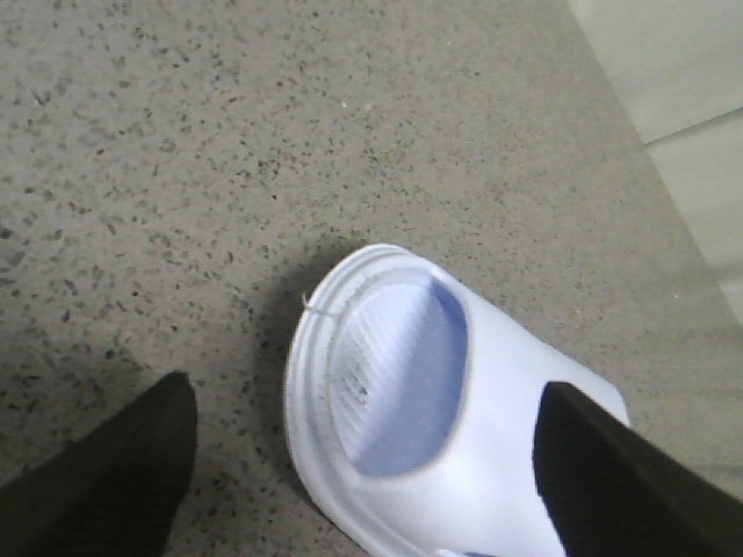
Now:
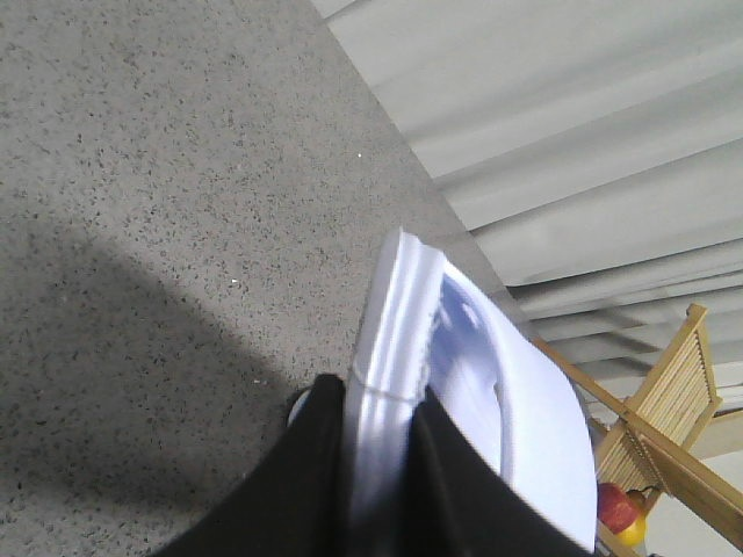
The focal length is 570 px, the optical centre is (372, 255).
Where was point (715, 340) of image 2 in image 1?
out of view
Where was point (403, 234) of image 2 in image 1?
moved
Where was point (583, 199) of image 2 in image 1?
out of view
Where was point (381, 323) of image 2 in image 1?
moved
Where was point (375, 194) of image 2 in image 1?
[691, 344]
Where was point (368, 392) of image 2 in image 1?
moved
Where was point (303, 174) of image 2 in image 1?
[629, 320]
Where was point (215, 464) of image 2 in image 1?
out of view
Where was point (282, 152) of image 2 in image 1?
[612, 295]
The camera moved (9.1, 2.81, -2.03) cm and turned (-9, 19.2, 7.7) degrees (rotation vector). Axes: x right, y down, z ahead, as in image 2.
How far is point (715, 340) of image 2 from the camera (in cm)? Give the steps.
Match in image 1: out of view, so can't triangulate
Estimated depth ≈ 108.1 cm
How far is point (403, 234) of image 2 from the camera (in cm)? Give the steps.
Match in image 1: it moved, so can't triangulate
Estimated depth ≈ 10.9 cm
